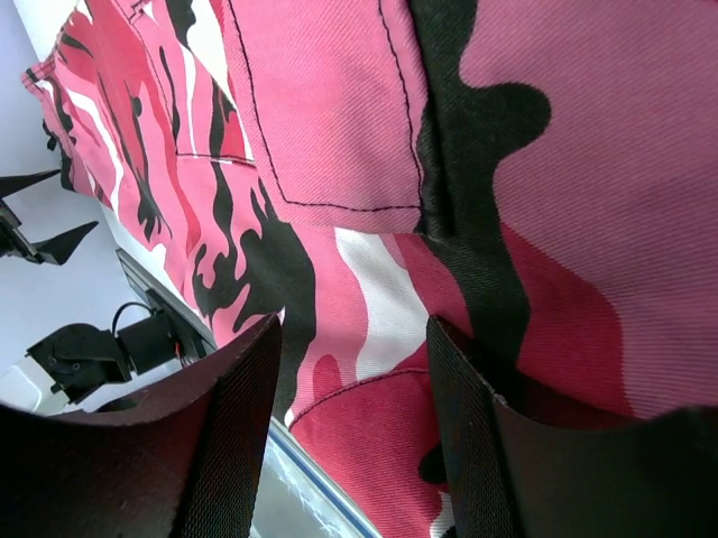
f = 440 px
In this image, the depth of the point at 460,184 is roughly 0.092 m.
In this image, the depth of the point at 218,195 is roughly 0.234 m.
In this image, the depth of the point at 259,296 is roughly 0.214 m.
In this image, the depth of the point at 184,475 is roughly 0.066 m.
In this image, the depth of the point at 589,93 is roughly 0.067 m.
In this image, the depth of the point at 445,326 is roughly 0.118 m.
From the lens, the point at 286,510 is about 0.471 m away.
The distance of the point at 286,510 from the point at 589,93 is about 0.510 m.
